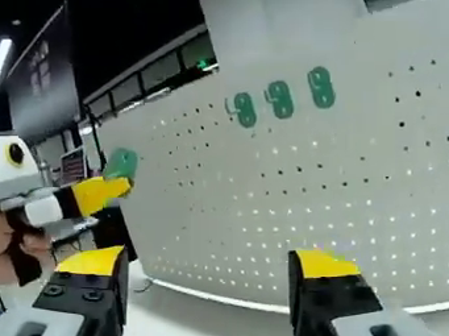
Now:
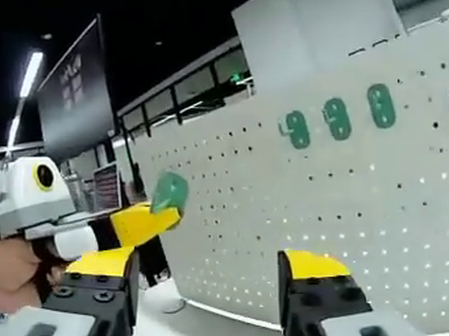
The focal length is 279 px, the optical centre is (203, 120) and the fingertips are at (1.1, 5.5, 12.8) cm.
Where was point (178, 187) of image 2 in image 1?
[129, 159]
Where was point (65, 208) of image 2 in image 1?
[34, 183]
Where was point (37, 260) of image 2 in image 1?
[10, 230]
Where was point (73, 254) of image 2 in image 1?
[41, 222]
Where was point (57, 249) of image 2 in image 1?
[27, 218]
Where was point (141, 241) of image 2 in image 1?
[97, 209]
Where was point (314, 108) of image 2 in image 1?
[261, 89]
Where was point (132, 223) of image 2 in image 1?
[89, 192]
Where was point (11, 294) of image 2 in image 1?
out of view
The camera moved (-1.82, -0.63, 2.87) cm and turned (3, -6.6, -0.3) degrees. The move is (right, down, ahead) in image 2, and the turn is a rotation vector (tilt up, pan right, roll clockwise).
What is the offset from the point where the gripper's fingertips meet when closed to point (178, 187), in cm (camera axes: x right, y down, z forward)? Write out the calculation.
Same point in image 1: (129, 159)
Lens distortion: too large to triangulate
Depth ≈ 20.2 cm
Right of the camera = (x - centre x) × depth / focal length = (178 - 203) × 20.2 / 279 = -1.8 cm
Down from the camera = (y - centre y) × depth / focal length = (187 - 120) × 20.2 / 279 = 4.9 cm
Offset = (right, down, depth) - fingertips = (-1.8, 4.9, 20.2) - (1.1, 5.5, 12.8) = (-2.9, -0.6, 7.4) cm
If I closed now, would that point be between the fingertips? no
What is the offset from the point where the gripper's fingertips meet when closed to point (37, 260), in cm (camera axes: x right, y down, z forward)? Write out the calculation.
Same point in image 1: (10, 230)
Lens distortion: too large to triangulate
Depth ≈ 18.6 cm
Right of the camera ≈ -14.2 cm
Down from the camera ≈ 11.9 cm
Offset = (right, down, depth) - fingertips = (-14.2, 11.9, 18.6) - (1.1, 5.5, 12.8) = (-15.3, 6.4, 5.8) cm
If I closed now, would that point be between the fingertips? no
